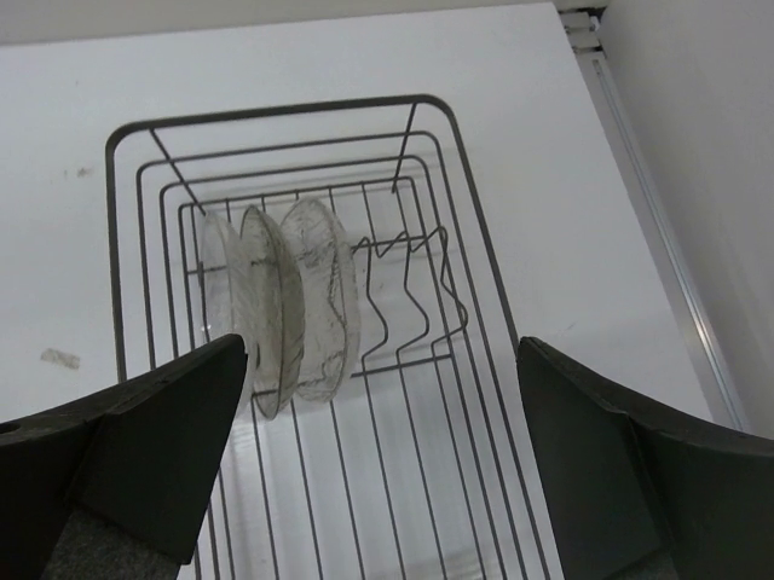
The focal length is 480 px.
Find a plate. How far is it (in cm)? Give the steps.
Location: (275, 274)
Opposite edges: (268, 215), (284, 405)
Size in pixels = sqrt((284 - 268)^2 + (405 - 215)^2) = 191 px
Real size: about 12.7 cm
Distance = focal length * real size / size in pixels = 480 * 12.7 / 191 = 31.9 cm
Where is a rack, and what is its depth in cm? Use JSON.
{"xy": [396, 480], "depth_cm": 38.6}
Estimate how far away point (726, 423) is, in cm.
45.9
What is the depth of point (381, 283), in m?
0.429
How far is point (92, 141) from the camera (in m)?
0.431
